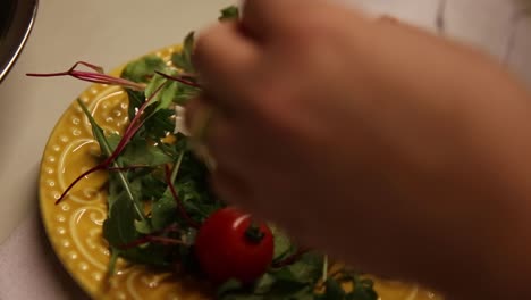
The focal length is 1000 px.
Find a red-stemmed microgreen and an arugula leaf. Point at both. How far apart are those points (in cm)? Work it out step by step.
Red-stemmed microgreen: pixel (118, 148), depth ≈ 43.5 cm
Arugula leaf: pixel (120, 222), depth ≈ 40.4 cm
Difference in the image plane ≈ 3.0 cm
Depth difference = 43.5 − 40.4 = 3.1 cm
Total distance = √(difference in the image plane² + depth difference²) = √(3.0² + 3.1²) = 4.3 cm
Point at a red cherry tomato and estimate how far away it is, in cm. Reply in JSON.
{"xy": [234, 247], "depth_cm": 39.4}
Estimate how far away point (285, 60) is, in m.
0.27
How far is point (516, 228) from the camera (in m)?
0.28
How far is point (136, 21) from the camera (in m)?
0.55
